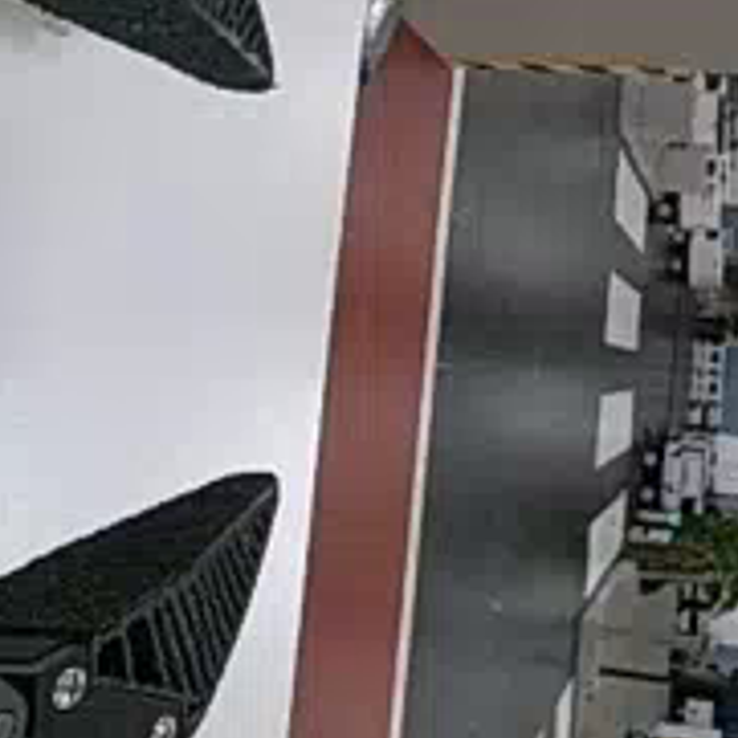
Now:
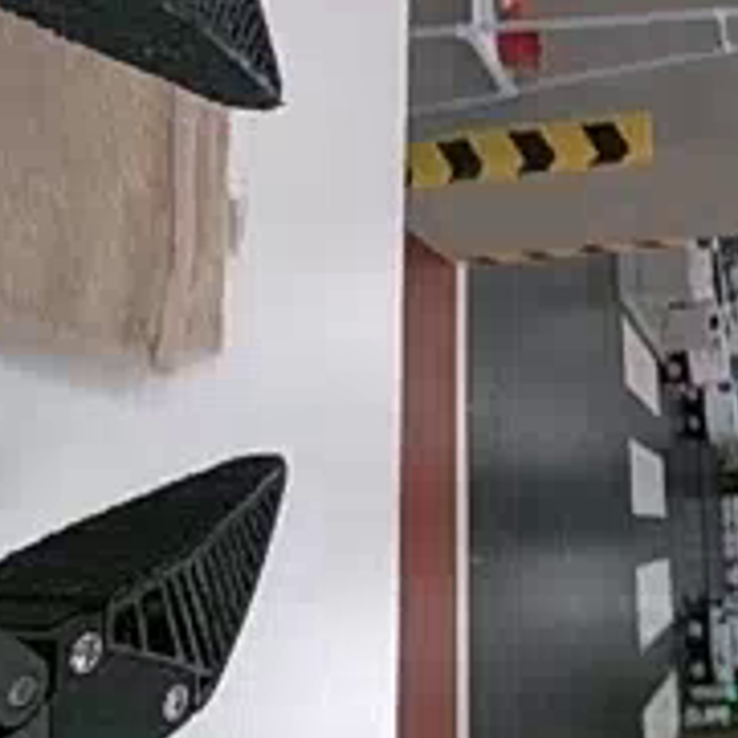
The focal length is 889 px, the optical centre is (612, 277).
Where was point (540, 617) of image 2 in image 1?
[501, 425]
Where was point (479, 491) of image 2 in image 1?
[453, 299]
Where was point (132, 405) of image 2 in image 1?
[20, 52]
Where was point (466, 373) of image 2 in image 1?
[453, 180]
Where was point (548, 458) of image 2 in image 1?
[527, 277]
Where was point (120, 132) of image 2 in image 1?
out of view
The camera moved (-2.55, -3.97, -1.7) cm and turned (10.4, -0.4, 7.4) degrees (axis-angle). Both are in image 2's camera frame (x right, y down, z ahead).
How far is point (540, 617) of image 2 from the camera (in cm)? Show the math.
Match in image 1: (501, 425)
Lens distortion: small
With the camera's turn undone = (501, 425) rotated by (-10.4, 0.4, -7.4) degrees = (534, 611)
Parallax in x = 534 - 540 = -6 px, too small to triangulate
Depth by eye ~ 378.9 cm
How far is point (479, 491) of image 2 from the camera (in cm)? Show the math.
Match in image 1: (453, 299)
Lens distortion: small
With the camera's turn undone = (453, 299) rotated by (-10.4, 0.4, -7.4) degrees = (471, 483)
Parallax in x = 471 - 479 = -8 px, too small to triangulate
Depth by eye ~ 319.2 cm
